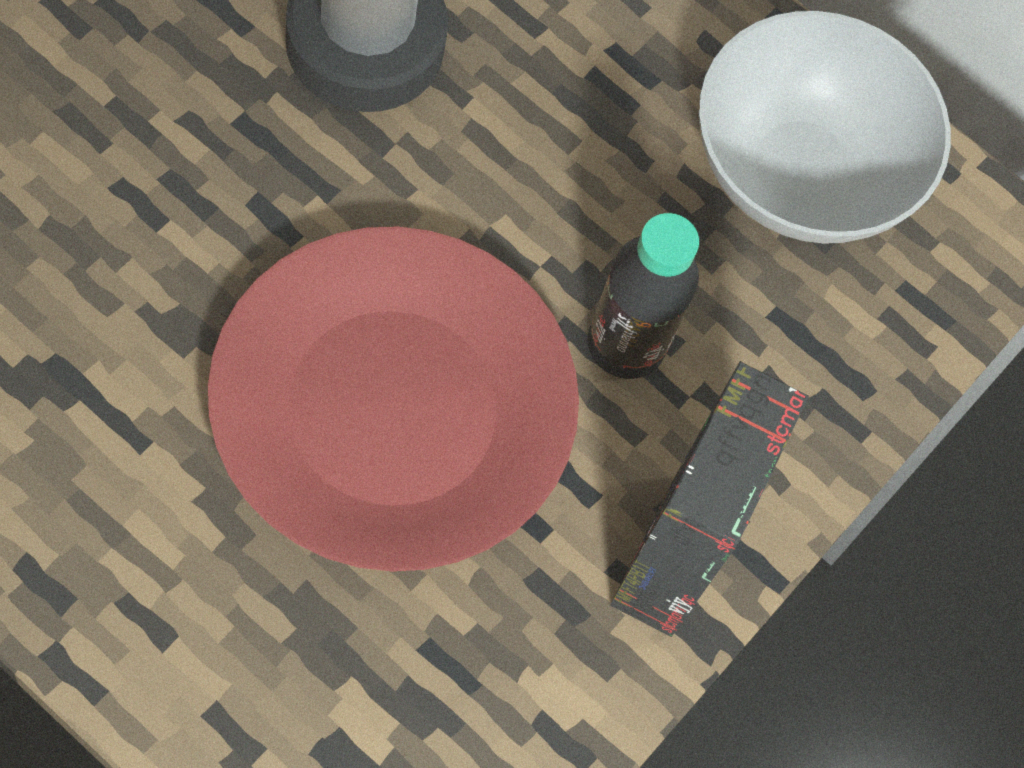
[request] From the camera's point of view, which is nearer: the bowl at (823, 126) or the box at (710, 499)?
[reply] The box
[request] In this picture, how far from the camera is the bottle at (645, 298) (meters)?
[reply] ~1.073 meters
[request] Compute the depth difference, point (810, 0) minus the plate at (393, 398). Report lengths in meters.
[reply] ~0.315 meters
